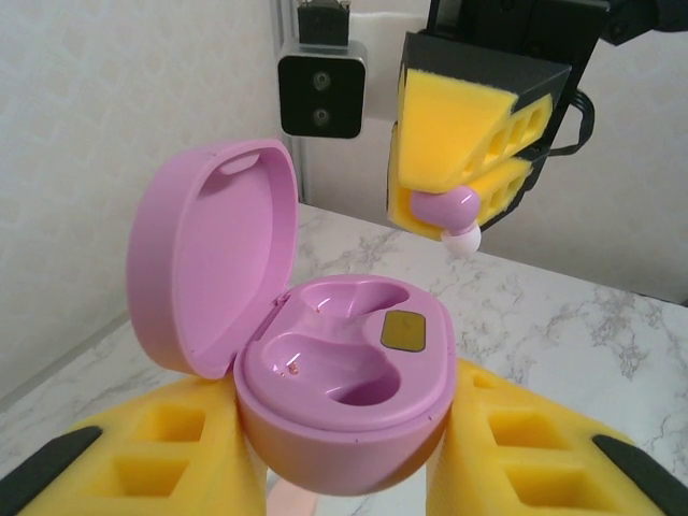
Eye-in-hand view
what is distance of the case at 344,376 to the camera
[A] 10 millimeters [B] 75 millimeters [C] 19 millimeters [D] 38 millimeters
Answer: B
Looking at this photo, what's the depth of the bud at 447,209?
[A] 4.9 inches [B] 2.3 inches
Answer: A
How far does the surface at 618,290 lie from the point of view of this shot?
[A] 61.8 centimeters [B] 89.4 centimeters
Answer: A
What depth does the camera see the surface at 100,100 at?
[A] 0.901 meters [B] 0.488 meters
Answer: B
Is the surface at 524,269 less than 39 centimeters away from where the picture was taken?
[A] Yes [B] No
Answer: B
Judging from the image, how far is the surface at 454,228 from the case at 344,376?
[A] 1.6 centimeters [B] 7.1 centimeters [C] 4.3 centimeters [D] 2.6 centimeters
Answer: B
